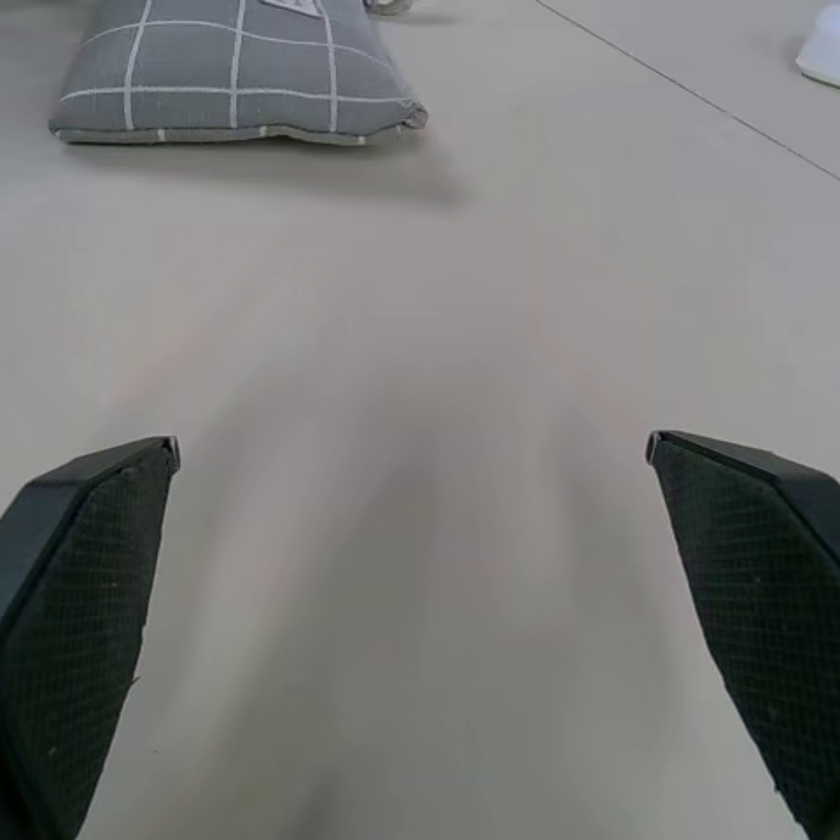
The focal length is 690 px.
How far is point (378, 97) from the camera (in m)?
0.225
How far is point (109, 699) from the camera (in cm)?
7.5
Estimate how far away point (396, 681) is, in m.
0.123
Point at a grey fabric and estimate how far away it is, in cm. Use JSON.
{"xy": [168, 70], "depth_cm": 21.6}
